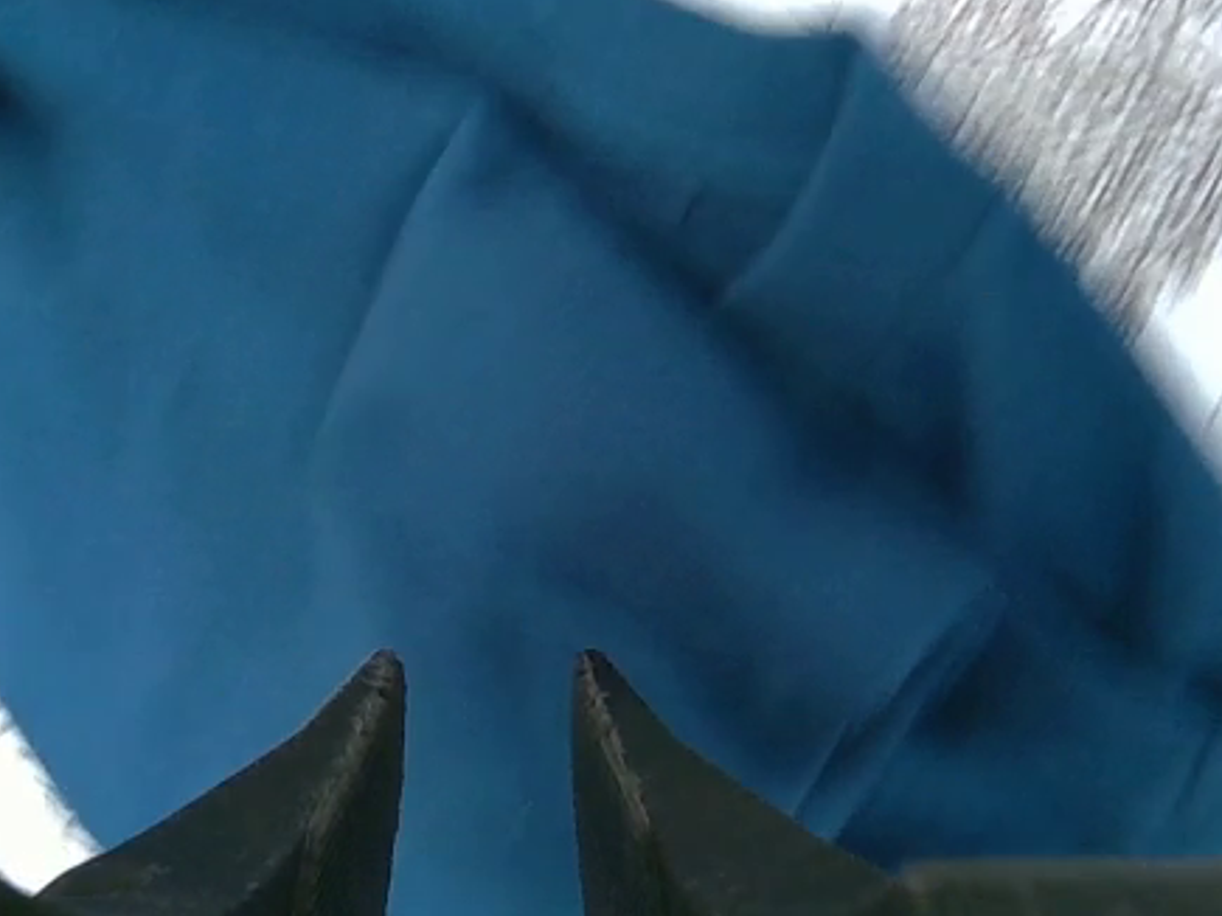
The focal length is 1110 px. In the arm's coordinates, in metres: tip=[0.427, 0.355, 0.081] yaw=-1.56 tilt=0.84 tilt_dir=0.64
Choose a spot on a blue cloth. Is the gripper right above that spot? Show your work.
Blue cloth: at (411, 290)
Where the gripper would land: (578, 622)
Error right in the image ≈ -0.031 m
Error up in the image ≈ 0.049 m
Image right, in the arm's axes = (cos(yaw), sin(yaw)) = (cos(-1.56), sin(-1.56)) = (0.011, -1.000)
Image up, in the arm's axes = (-sin(yaw), cos(yaw)) = (1.000, 0.011)
Move = error right · image right + error up · image up = -0.031 · (0.011, -1.000) + 0.049 · (1.000, 0.011) = (0.049, 0.032) m
Goal = tip + move = (0.427, 0.355) + (0.049, 0.032) = (0.476, 0.387) m
Distance to move = √(0.049² + 0.032²) = 0.059 m
Lined up (within 0.02 m)? 0.059 ≥ 0.02, so no
